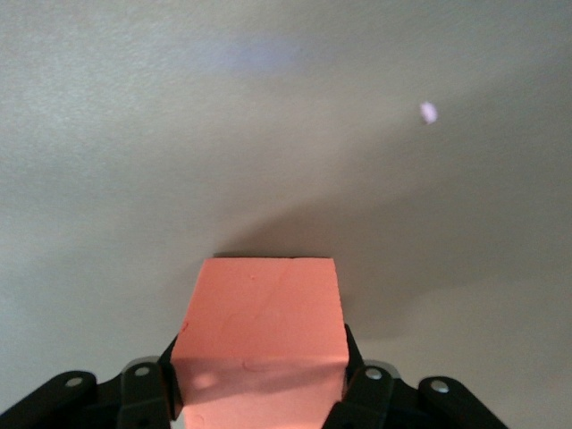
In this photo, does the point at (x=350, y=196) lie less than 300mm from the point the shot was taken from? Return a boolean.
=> True
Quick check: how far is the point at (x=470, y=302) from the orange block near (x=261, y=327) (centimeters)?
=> 11.9
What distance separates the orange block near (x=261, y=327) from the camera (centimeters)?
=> 12.9
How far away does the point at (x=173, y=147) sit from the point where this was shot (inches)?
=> 5.8
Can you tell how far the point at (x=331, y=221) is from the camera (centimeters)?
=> 16.2
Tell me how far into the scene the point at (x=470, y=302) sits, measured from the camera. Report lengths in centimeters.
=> 18.2
